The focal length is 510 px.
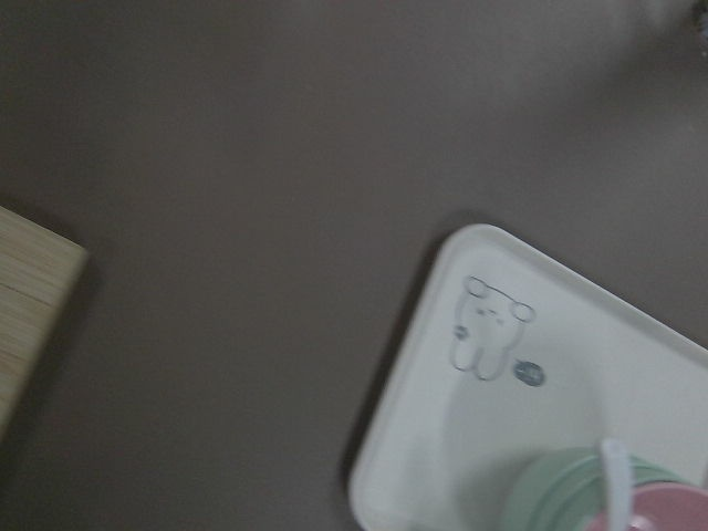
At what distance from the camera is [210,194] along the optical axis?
12.42 inches

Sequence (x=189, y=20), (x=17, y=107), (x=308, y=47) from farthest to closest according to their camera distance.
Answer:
1. (x=308, y=47)
2. (x=189, y=20)
3. (x=17, y=107)

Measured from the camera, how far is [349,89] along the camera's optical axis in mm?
340

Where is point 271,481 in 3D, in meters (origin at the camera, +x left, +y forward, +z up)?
(0.052, 0.324, -0.134)

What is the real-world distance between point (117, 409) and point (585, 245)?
342 mm

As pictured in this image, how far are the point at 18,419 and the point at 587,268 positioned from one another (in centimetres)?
38.8

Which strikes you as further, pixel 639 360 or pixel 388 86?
pixel 639 360

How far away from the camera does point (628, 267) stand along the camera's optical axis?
40.3 cm

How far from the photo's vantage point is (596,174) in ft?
1.295

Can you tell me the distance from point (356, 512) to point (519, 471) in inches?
4.86

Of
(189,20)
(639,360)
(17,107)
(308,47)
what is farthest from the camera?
(639,360)

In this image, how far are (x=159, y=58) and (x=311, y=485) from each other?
11.04 inches

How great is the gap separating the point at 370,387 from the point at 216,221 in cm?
14.7

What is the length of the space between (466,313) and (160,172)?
220 mm

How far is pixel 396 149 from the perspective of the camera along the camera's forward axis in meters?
0.350

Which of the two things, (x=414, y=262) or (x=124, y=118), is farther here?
(x=414, y=262)

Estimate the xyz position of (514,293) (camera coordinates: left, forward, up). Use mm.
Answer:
(-116, 372, -18)

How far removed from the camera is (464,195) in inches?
14.29

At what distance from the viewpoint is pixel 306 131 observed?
13.08 inches

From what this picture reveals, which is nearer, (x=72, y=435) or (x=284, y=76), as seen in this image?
(x=72, y=435)

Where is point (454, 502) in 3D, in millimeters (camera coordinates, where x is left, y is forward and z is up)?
(-69, 358, -163)

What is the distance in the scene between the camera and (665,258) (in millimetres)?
414

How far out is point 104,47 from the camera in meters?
0.298
